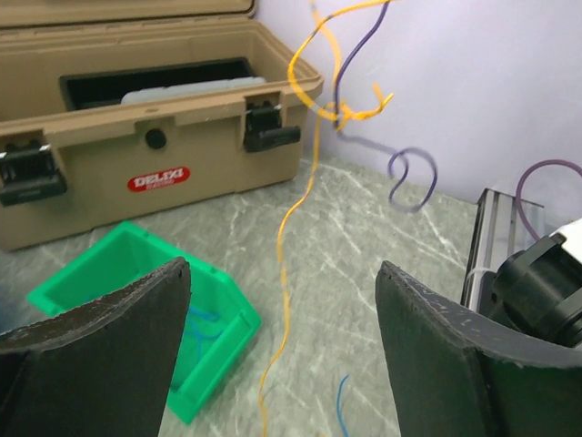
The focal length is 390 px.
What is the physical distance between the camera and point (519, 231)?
1.915 ft

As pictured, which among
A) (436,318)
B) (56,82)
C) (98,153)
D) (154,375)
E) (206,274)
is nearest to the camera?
(436,318)

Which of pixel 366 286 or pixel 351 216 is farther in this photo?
pixel 351 216

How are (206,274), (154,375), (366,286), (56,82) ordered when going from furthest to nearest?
(56,82) > (366,286) > (206,274) > (154,375)

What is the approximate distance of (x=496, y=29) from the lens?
507mm

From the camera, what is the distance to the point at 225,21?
0.620 meters

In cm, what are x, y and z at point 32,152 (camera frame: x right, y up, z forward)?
(-25.4, 6.5, 38.7)

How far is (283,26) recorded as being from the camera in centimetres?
64.7

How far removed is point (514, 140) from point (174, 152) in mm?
490

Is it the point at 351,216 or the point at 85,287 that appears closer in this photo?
the point at 85,287

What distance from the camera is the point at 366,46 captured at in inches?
23.68

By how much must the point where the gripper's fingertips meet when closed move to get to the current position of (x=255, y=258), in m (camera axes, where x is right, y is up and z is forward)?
(-0.043, -0.033, 0.361)

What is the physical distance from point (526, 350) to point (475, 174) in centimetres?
63.8

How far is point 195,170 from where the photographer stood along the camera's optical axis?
0.523 m

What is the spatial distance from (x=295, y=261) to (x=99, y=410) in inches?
16.96

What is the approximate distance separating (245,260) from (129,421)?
41.0 cm

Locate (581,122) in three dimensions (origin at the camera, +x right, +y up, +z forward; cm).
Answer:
(39.9, 13.2, 52.6)

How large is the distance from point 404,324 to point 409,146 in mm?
601

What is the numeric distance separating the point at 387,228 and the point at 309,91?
223mm

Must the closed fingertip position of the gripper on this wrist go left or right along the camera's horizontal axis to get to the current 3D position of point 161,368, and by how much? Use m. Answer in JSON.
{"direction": "left", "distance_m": 0.036}

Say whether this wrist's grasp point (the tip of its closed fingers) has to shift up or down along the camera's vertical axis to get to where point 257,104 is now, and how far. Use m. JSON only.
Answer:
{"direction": "up", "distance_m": 0.157}

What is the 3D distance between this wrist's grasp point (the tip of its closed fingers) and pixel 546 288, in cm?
29.1

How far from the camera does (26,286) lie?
455 mm

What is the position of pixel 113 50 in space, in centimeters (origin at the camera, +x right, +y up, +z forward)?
(-25.4, 24.0, 56.3)

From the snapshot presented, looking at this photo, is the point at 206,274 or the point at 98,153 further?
the point at 98,153

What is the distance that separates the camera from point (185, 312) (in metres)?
0.143

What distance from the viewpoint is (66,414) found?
0.071m
